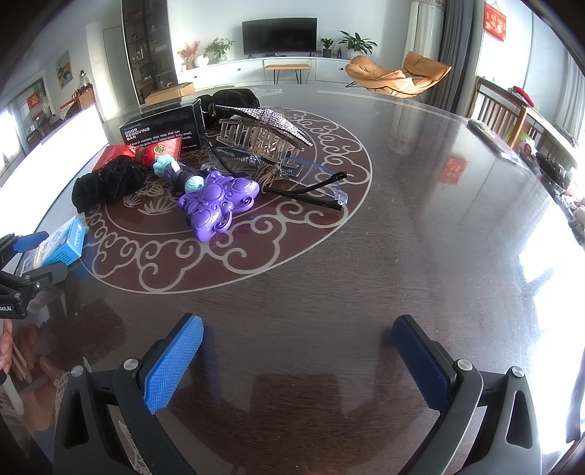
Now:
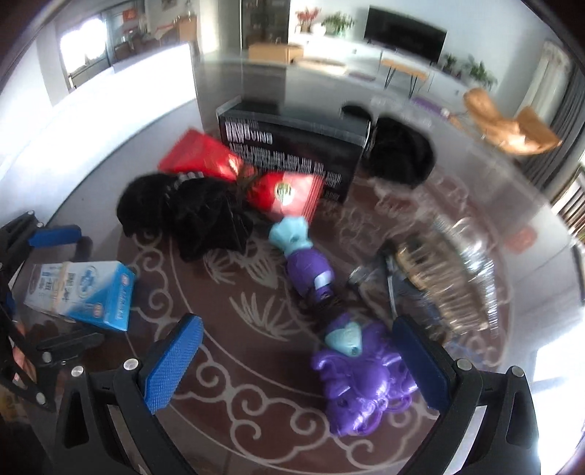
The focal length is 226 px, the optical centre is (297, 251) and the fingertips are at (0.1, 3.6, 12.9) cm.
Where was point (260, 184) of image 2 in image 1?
[146, 151]
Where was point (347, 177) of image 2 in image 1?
[194, 130]
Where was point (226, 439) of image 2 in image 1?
[136, 283]
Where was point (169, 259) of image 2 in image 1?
[105, 213]
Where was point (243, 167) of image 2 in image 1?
[137, 149]
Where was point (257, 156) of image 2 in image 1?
[145, 143]
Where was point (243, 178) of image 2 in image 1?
[138, 153]
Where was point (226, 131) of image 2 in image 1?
[126, 137]
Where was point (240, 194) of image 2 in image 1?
[138, 161]
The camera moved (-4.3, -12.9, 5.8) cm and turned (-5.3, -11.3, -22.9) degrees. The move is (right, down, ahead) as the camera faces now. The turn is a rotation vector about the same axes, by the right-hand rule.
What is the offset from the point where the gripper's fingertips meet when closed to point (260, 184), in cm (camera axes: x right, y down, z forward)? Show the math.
Match in image 1: (146, 151)
Lens distortion: too large to triangulate
Depth by eye ≈ 13.5 cm
Right of the camera ≈ -2.3 cm
Down from the camera ≈ -4.2 cm
Offset = (right, down, depth) - fingertips = (-2.3, -4.2, 13.5) - (0.1, 3.6, 12.9) = (-2.4, -7.8, 0.6) cm
Between the fingers? no
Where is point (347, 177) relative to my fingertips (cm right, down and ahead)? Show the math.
Match in image 1: (194, 130)
Lens distortion: too large to triangulate
Depth by eye ≈ 14.3 cm
Right of the camera ≈ 3.3 cm
Down from the camera ≈ -5.0 cm
Offset = (right, down, depth) - fingertips = (3.3, -5.0, 14.3) - (0.1, 3.6, 12.9) = (3.2, -8.6, 1.4) cm
Between the fingers? no
